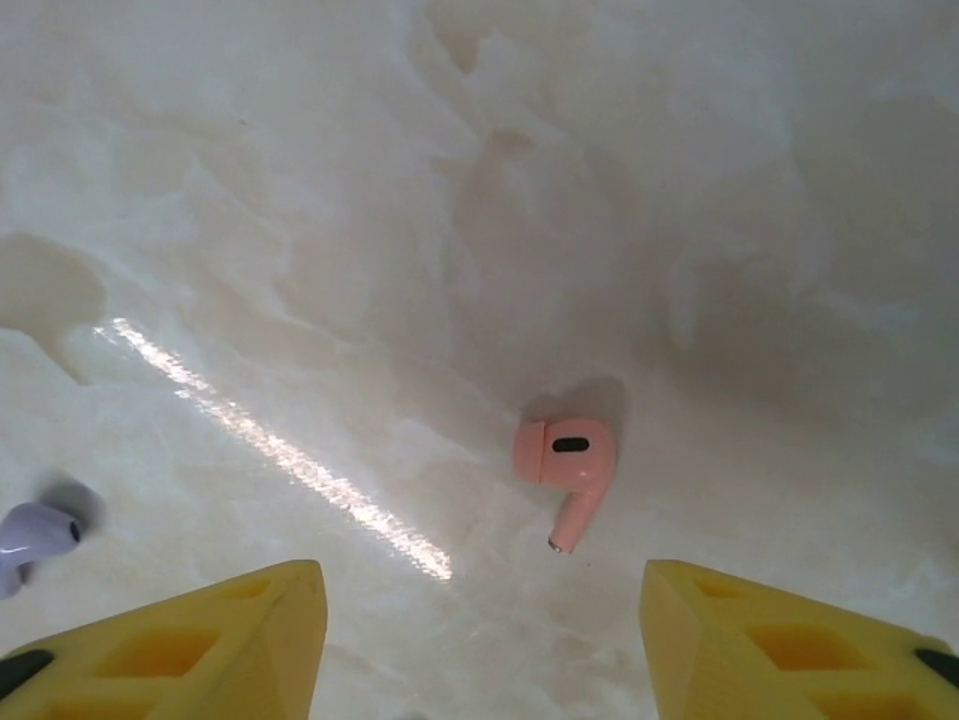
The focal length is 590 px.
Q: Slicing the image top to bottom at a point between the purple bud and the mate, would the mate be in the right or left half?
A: Right.
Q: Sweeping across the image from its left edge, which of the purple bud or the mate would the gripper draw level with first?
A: The purple bud.
